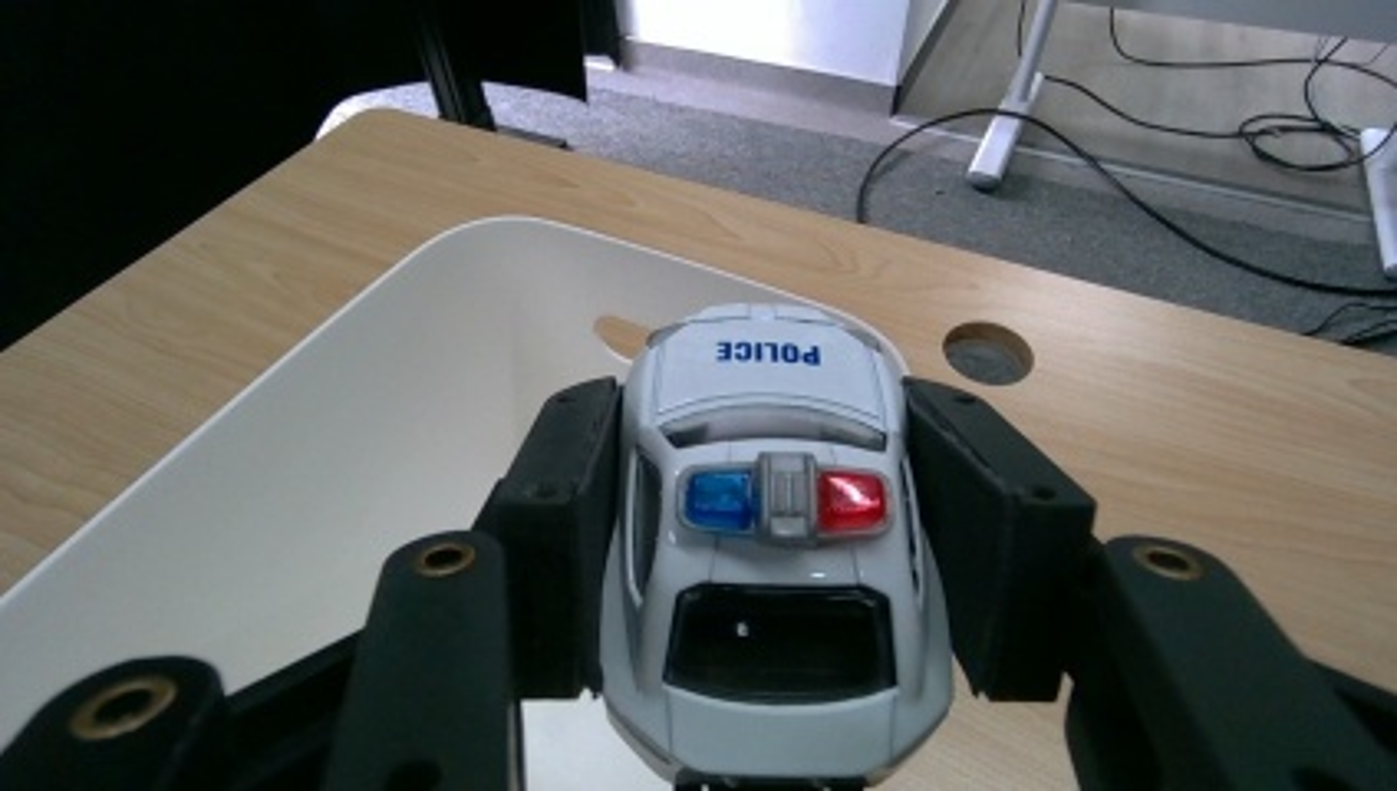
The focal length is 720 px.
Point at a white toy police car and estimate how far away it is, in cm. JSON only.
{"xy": [779, 647], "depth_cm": 7.9}
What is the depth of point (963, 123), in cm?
170.4
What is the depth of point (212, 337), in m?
0.439
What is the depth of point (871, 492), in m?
0.082
